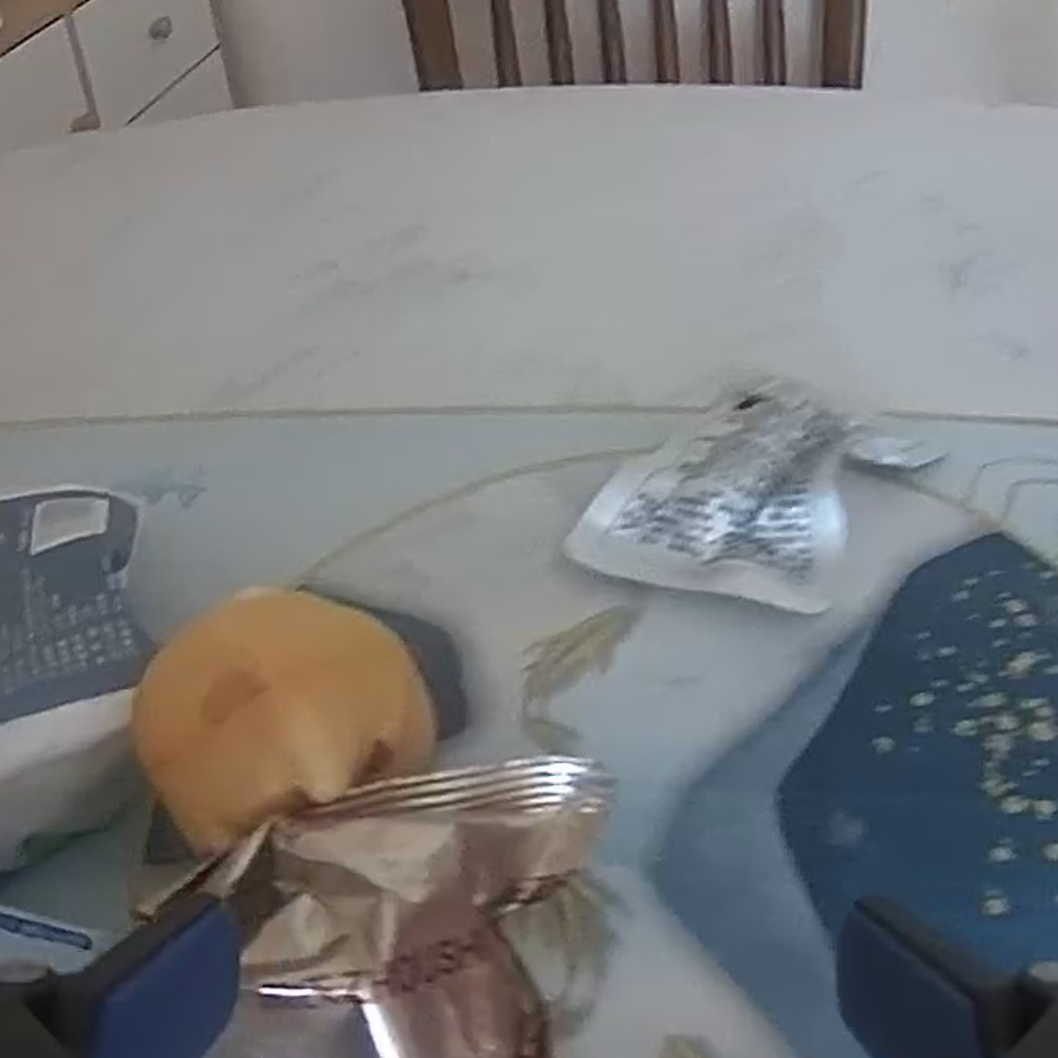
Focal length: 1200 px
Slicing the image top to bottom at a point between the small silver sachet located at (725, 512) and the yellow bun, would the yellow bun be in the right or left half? Left.
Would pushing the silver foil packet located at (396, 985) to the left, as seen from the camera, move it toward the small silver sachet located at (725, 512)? No.
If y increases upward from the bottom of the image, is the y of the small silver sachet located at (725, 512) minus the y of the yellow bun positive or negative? Positive.
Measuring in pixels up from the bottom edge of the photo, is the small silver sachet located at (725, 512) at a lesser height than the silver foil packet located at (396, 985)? No.
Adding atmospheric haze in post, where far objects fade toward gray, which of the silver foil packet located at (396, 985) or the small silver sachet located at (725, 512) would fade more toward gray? The small silver sachet.
